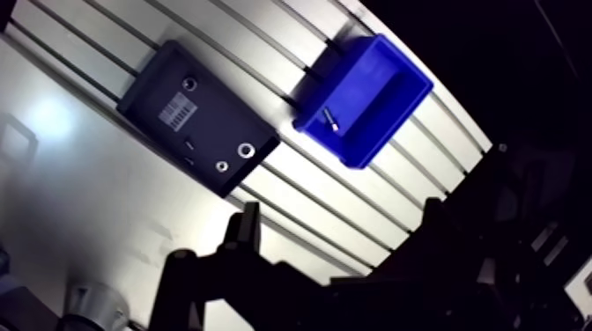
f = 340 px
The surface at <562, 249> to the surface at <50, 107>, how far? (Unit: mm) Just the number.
3292
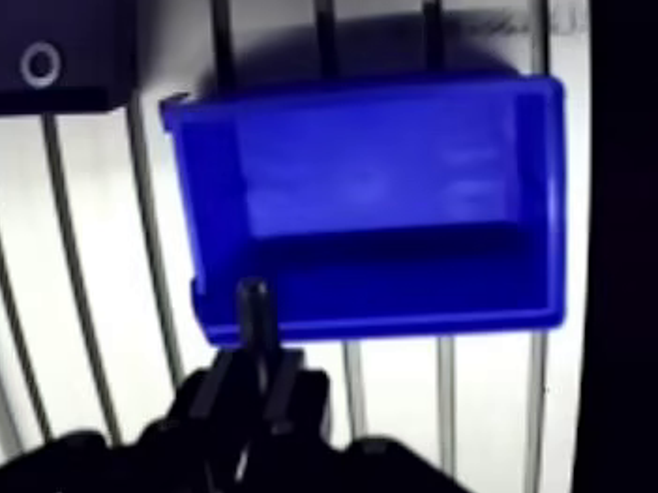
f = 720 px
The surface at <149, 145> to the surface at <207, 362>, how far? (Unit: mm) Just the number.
123
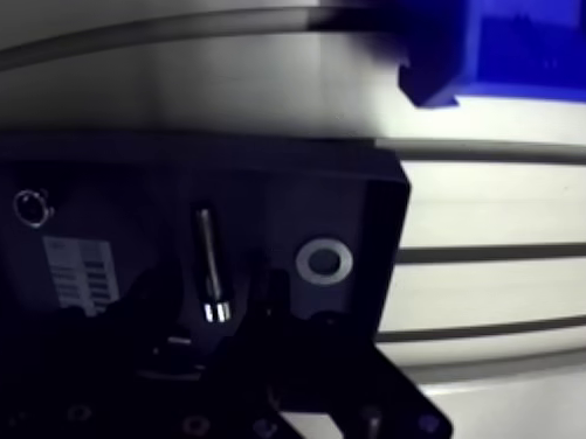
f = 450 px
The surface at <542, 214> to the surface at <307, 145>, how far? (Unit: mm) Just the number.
112
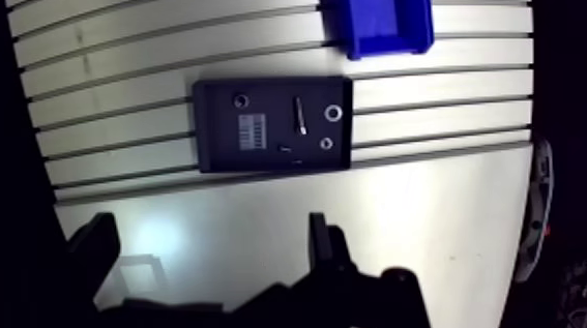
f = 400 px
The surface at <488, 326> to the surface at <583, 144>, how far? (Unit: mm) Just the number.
1486
